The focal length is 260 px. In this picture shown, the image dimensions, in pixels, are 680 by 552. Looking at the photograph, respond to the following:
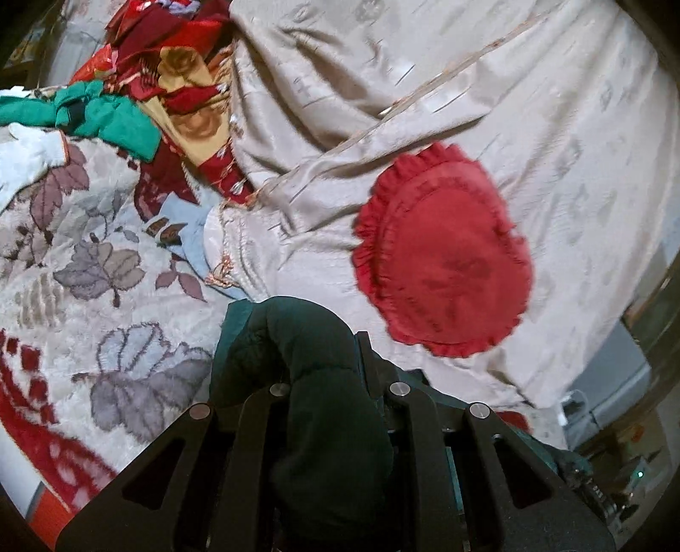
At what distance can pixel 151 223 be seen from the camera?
332 mm

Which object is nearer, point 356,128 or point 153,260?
point 153,260

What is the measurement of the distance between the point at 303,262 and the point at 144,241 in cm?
26.6

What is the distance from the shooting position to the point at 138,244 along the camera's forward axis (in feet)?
0.98

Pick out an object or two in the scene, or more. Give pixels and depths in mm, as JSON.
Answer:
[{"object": "beige patterned quilt", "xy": [531, 106], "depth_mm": 442}]

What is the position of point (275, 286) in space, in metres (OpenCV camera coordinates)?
(-0.090, 0.012, 0.373)

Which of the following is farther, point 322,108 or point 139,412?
point 322,108

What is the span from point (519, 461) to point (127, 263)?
0.39 meters

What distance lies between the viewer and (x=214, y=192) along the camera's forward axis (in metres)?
0.47

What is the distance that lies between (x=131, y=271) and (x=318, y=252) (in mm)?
309

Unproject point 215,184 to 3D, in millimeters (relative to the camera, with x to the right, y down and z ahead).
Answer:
(-239, -185, 453)

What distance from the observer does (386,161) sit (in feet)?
1.44

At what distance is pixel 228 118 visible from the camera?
17.53 inches

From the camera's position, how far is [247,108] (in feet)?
1.41

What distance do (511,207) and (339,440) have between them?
0.62 meters

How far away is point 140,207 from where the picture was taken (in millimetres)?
329

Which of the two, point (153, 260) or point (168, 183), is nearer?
point (153, 260)

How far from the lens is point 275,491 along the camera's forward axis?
49 mm
